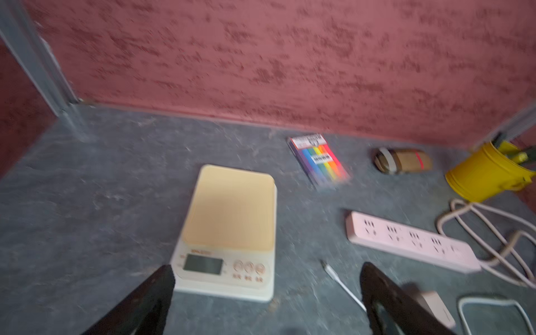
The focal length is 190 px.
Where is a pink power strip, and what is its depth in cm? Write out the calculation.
Pixel: (393, 237)
Endpoints: (346, 225), (478, 261)
Apparent size = sqrt((478 - 346)^2 + (261 - 225)^2) = 137 px
Actual size: about 23.8 cm
Depth = focal length * actual size / apparent size = 190 * 23.8 / 137 = 33.0 cm
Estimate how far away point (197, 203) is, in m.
0.277
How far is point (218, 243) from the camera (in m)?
0.249
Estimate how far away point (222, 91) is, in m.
0.437
